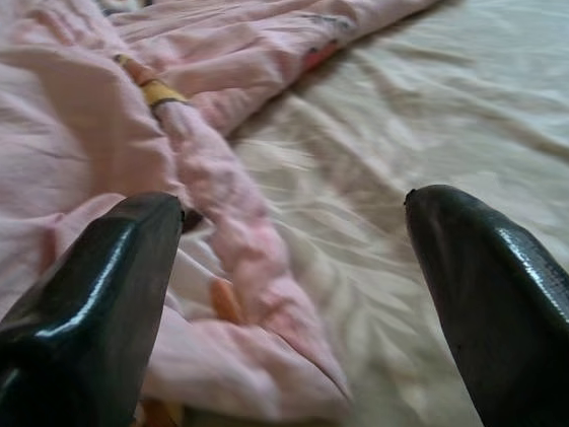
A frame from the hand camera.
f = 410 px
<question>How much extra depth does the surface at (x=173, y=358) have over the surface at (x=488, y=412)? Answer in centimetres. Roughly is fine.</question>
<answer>9</answer>
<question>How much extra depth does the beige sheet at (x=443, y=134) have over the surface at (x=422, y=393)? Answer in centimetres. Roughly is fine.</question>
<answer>14</answer>
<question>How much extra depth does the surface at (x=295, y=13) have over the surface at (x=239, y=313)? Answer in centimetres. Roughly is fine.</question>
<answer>20</answer>
